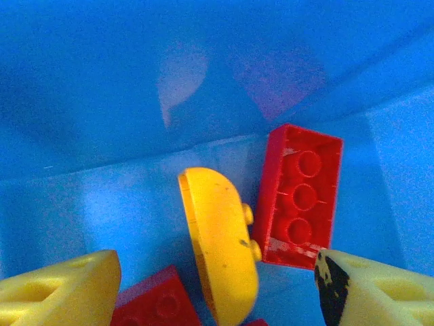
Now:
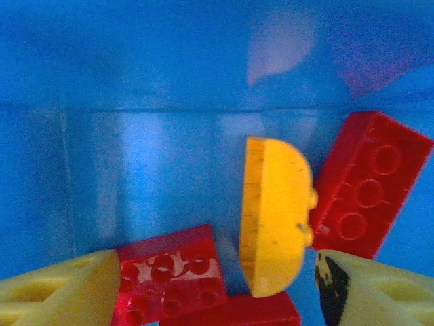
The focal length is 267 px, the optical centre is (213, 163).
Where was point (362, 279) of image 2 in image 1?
on the gripper
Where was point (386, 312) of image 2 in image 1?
on the gripper
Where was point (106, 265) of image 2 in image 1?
on the gripper
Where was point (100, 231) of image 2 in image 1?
out of view
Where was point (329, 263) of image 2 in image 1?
on the gripper
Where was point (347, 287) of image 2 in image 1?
on the gripper
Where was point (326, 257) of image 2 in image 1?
on the gripper
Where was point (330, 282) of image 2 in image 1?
on the gripper
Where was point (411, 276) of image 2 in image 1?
on the gripper
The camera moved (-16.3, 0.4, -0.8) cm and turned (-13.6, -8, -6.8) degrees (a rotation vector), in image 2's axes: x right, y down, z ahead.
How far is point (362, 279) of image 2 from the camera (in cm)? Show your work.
In image 1: it moves with the camera, so can't triangulate
Estimated depth ≈ 6.8 cm
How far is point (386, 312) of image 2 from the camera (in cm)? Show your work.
In image 1: it moves with the camera, so can't triangulate
Estimated depth ≈ 5.7 cm
